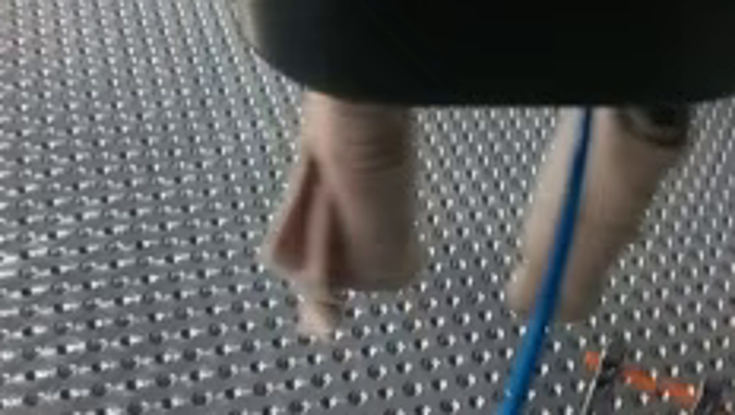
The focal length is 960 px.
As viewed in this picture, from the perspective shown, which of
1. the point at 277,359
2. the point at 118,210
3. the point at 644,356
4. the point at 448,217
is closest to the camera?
the point at 277,359

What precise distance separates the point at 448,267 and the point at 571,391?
10.5 cm

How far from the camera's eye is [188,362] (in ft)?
1.531

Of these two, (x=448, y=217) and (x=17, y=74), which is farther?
(x=17, y=74)

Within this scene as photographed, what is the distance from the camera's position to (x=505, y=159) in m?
0.643

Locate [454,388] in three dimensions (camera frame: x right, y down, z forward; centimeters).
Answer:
(4.3, 8.9, 47.2)

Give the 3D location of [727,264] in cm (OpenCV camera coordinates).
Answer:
(22.1, 3.5, 58.0)

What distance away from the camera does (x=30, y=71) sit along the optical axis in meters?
0.654

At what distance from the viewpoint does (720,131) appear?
0.713m

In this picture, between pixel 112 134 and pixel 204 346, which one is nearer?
pixel 204 346

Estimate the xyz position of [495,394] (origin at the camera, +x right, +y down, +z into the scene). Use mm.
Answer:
(63, 92, 473)

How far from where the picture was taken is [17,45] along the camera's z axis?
2.218 feet

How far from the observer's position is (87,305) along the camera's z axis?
0.490 meters

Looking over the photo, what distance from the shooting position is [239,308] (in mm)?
503

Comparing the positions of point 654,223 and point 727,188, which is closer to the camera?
point 654,223

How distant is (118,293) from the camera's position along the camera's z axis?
0.497 m

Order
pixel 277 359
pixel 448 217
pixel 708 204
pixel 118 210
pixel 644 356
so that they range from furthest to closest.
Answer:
pixel 708 204, pixel 448 217, pixel 118 210, pixel 644 356, pixel 277 359

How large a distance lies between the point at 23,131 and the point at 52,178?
0.053 metres

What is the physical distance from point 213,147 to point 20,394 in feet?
0.710

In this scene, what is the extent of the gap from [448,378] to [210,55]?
33.4 centimetres

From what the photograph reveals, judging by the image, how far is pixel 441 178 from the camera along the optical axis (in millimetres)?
615

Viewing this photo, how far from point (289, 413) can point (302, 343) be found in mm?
46

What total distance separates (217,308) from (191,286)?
2.1 cm
